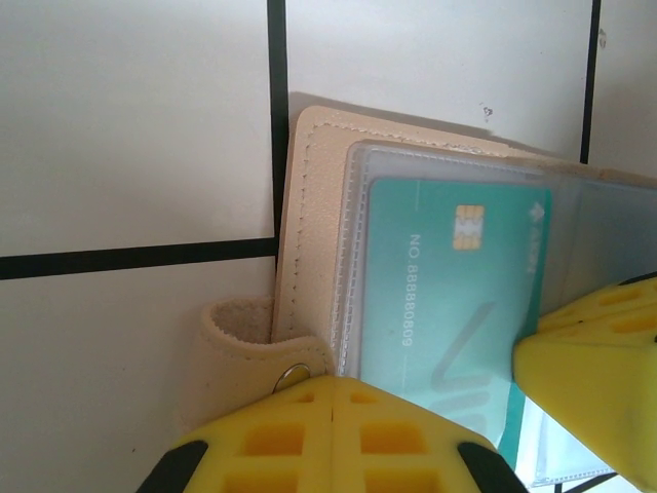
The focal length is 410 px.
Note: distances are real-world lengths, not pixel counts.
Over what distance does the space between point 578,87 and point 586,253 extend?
0.050 meters

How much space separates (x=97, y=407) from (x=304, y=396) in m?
0.040

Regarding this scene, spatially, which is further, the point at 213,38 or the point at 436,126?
the point at 436,126

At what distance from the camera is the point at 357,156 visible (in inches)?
3.55

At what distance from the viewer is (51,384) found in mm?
74

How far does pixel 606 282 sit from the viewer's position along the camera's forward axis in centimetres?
12.7

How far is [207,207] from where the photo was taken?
8.1 cm

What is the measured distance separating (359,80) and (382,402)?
0.225ft

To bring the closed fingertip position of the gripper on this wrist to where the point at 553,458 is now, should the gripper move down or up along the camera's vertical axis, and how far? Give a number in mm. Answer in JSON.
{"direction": "down", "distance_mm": 34}

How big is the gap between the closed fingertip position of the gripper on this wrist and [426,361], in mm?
25

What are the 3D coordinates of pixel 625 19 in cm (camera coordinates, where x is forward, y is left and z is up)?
(12.5, -9.3, 7.1)

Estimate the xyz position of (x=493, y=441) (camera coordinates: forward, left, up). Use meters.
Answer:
(0.116, -0.048, -0.055)

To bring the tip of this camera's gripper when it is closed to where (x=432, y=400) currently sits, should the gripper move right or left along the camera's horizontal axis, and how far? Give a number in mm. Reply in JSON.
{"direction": "right", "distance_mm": 26}

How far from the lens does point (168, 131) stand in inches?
3.00

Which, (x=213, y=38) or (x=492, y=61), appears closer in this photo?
(x=213, y=38)

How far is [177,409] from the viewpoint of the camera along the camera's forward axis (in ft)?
0.272

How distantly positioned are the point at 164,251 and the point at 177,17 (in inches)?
1.71

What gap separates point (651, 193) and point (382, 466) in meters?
0.133

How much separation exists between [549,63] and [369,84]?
0.060 meters

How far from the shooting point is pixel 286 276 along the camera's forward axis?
0.282 ft

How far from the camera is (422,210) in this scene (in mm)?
96

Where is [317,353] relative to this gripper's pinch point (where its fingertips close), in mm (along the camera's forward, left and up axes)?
(-8, 3, 12)

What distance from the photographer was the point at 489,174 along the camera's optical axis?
0.343 feet

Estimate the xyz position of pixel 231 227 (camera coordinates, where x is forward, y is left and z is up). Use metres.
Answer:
(0.083, 0.019, 0.004)

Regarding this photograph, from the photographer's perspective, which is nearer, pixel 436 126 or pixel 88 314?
pixel 88 314
